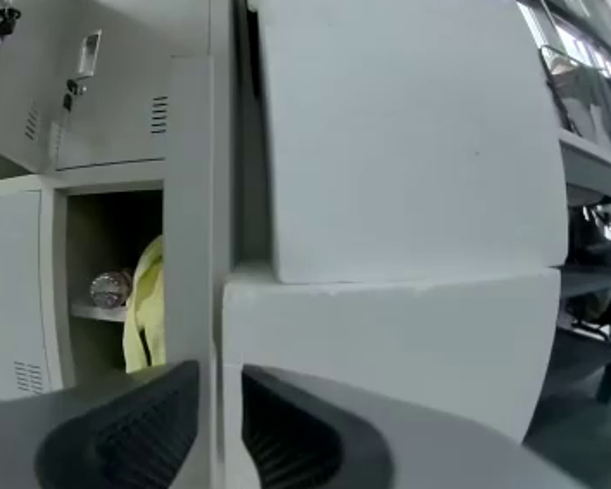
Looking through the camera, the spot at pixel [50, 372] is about 28.5 centimeters away.
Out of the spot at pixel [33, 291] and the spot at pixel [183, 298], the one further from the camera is the spot at pixel [33, 291].
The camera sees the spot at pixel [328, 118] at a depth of 30.6 centimeters.
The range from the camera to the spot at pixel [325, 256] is 30.8 centimeters.
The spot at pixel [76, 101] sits 29.0 centimeters from the camera.
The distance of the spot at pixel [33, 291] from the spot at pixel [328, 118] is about 52.6 centimeters.
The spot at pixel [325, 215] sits 30.7 centimeters from the camera.
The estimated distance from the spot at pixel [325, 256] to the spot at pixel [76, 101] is 46.5 centimeters.
